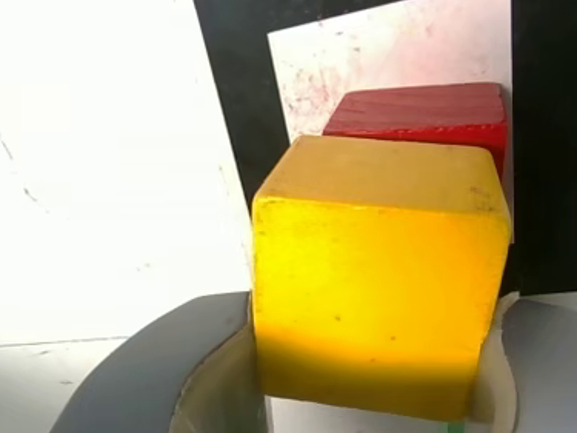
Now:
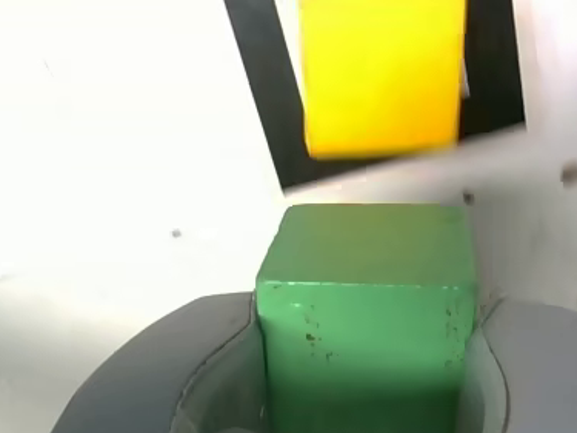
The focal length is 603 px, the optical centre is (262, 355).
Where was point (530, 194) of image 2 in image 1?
hidden
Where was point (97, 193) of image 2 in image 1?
[58, 279]
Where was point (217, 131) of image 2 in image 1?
[199, 235]
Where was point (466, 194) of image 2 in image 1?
hidden
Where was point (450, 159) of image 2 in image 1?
hidden
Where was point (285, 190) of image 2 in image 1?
hidden
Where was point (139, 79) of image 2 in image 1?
[108, 167]
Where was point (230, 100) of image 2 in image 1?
[215, 205]
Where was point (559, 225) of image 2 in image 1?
out of view
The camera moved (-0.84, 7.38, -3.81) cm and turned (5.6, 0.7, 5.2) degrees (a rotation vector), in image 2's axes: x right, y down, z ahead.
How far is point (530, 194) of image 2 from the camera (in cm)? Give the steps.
In image 1: hidden, so can't triangulate
Depth ~ 24.0 cm
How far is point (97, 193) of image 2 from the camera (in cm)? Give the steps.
In image 1: (58, 279)
Lens distortion: small
Corrected for the turn = (58, 279) rotated by (-5.6, -0.7, -5.2) degrees = (48, 357)
Shift in y = 357 - 193 = 164 px
Pixels from centre = 357 - 355 = 2 px
Depth = (focal length * move down - pixels from centre * move ahead) / shift = (603 * 7.38 - 2 * (-3.81)) / 164 = (4450.14 - (-7.62)) / 164 = 4457.76 / 164 = 27.2 cm
